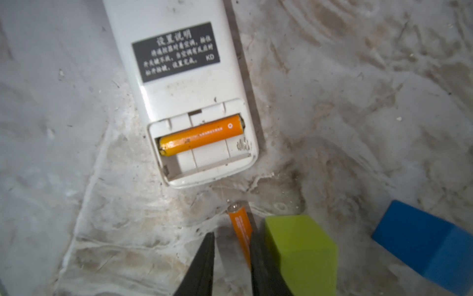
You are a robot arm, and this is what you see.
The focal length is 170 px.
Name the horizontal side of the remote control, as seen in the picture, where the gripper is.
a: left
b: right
b: right

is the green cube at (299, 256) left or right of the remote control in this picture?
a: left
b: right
b: right

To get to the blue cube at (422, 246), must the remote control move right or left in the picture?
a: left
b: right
b: right

